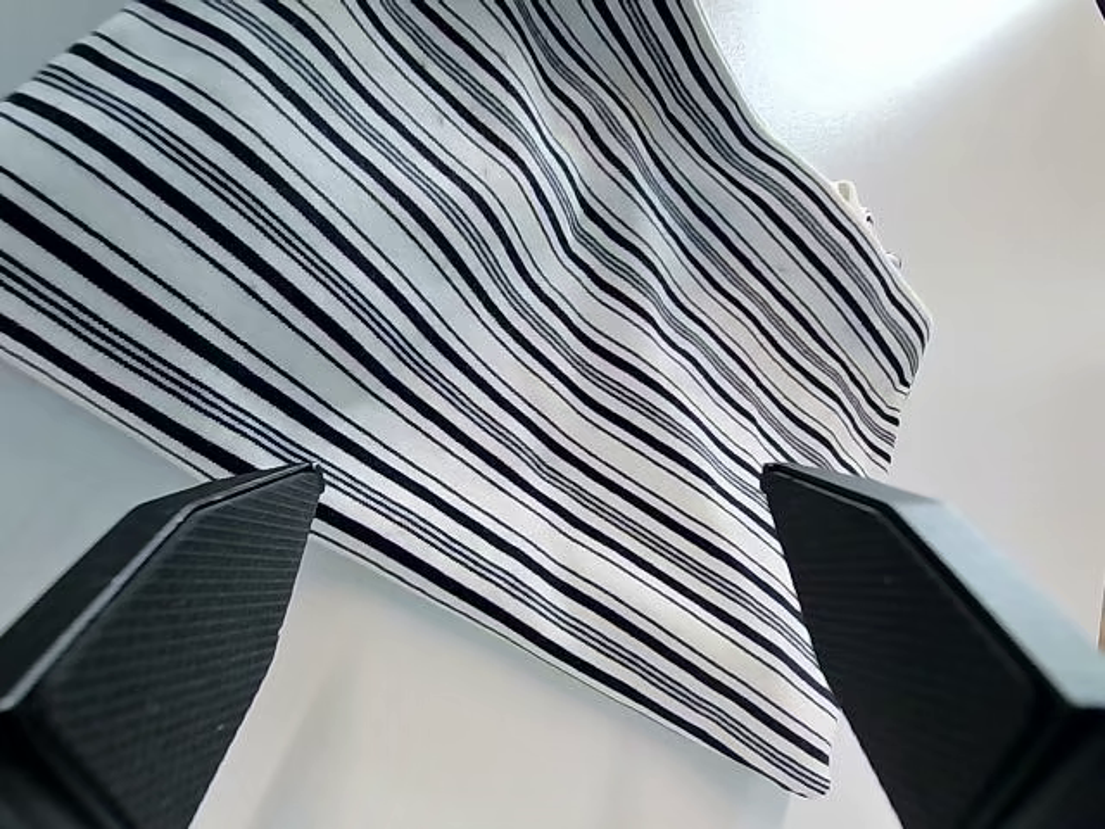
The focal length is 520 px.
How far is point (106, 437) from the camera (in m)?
0.11
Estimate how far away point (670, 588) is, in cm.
16.5
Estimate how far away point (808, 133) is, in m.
0.21
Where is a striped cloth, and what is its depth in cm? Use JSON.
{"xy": [520, 346], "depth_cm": 15.1}
